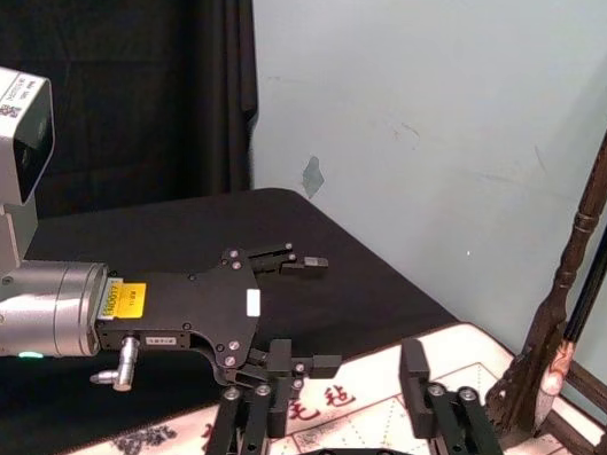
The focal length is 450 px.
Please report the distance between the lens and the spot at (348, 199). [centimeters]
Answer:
The camera is 68.1 cm from the spot at (348, 199).
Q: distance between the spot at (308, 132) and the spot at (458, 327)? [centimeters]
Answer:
Around 40.9 cm.
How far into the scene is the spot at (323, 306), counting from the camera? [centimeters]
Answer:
Roughly 51.4 cm from the viewpoint.
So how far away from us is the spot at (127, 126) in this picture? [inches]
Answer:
It's 33.0 in away.
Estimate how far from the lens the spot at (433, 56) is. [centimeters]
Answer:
48.7 cm.
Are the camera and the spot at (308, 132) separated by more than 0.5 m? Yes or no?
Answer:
Yes.
